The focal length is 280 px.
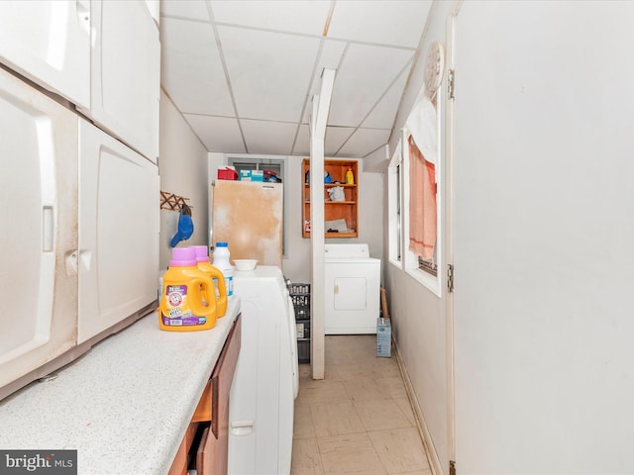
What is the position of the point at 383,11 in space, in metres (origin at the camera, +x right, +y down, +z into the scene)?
(0.41, -1.38, 1.68)

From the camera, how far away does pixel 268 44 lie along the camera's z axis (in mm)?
1878

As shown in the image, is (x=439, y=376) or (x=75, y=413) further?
(x=439, y=376)

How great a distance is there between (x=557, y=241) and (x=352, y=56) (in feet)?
6.36

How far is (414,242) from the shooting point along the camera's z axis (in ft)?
7.04

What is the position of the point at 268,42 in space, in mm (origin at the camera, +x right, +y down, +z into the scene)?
(-324, -1321, 1862)

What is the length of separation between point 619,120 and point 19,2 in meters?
1.10

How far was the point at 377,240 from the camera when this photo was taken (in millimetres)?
4129

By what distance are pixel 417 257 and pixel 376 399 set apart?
3.86 ft

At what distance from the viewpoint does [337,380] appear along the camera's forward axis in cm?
241

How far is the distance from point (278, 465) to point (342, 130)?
117 inches

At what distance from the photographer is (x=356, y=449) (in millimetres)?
1655

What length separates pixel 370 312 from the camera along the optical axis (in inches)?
134

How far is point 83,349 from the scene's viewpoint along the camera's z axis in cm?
68

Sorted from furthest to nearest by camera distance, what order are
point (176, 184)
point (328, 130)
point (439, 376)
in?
point (328, 130) → point (176, 184) → point (439, 376)

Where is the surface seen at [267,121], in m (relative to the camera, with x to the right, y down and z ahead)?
(-0.50, -1.20, 2.83)

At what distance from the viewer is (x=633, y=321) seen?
19.3 inches

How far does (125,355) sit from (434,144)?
173 centimetres

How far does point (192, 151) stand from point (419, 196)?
7.89 ft

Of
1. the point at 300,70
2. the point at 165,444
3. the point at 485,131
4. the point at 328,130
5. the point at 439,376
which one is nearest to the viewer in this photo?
the point at 165,444

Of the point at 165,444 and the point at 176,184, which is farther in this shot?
the point at 176,184

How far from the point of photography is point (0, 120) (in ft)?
1.50
